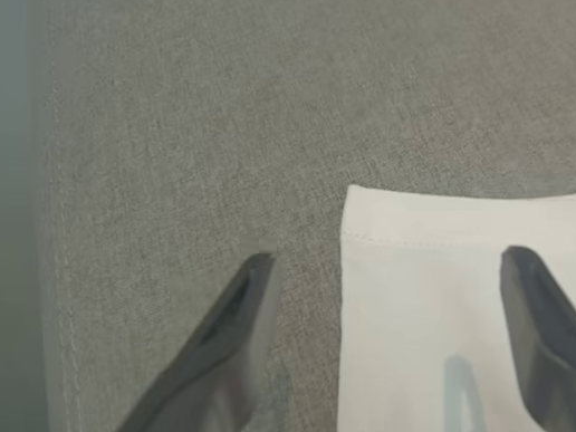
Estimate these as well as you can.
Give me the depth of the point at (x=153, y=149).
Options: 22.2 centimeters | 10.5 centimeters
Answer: 22.2 centimeters
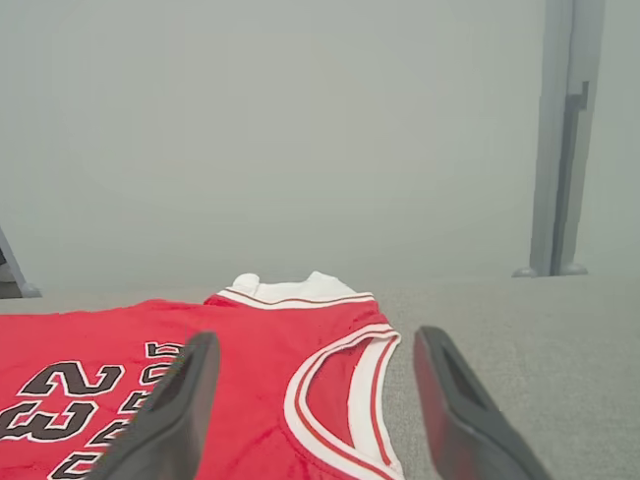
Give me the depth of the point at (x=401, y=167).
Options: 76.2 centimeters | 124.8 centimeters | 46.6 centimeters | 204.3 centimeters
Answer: 76.2 centimeters
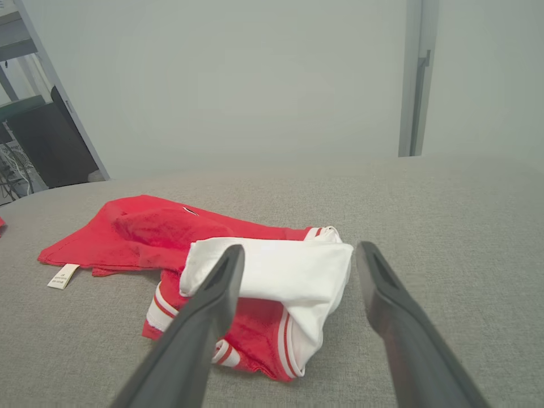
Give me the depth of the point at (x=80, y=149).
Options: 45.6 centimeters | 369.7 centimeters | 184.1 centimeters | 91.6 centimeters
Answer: 184.1 centimeters
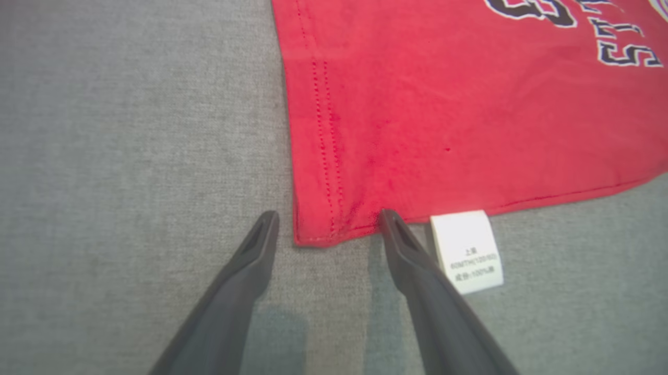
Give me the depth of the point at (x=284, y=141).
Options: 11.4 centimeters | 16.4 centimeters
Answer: 11.4 centimeters
